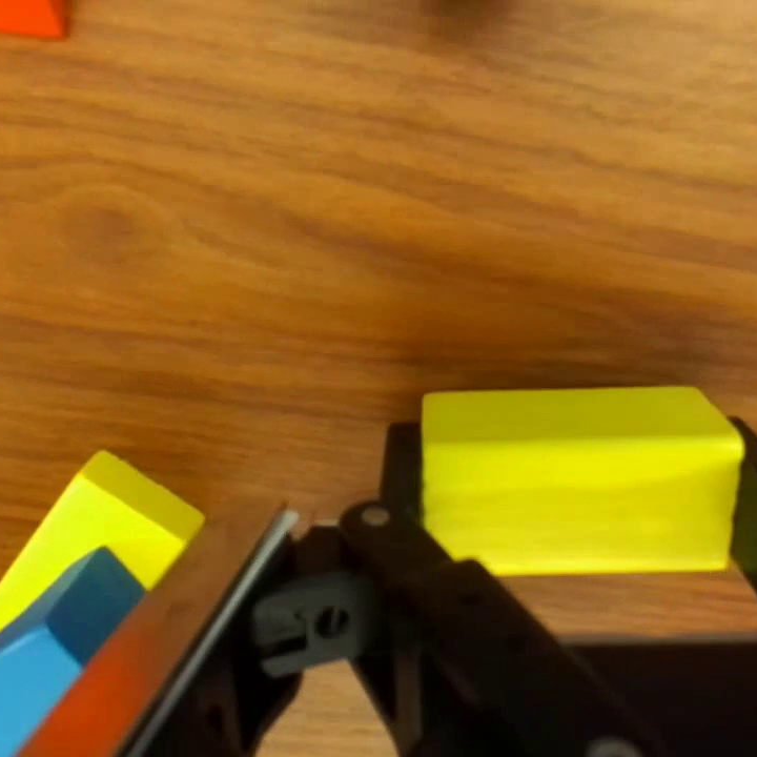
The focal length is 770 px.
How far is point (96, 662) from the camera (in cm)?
8.9
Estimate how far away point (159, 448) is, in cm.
17.8
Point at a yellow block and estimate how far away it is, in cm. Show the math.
Position in the image: (582, 506)
Edge pixels: (581, 389), (585, 574)
Apparent size = √((585 - 581)² + (574 - 389)²) = 185 px
True size ≈ 3.8 cm
Distance = focal length × true size / apparent size = 770 × 3.8 / 185 = 15.8 cm
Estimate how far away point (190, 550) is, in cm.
11.2
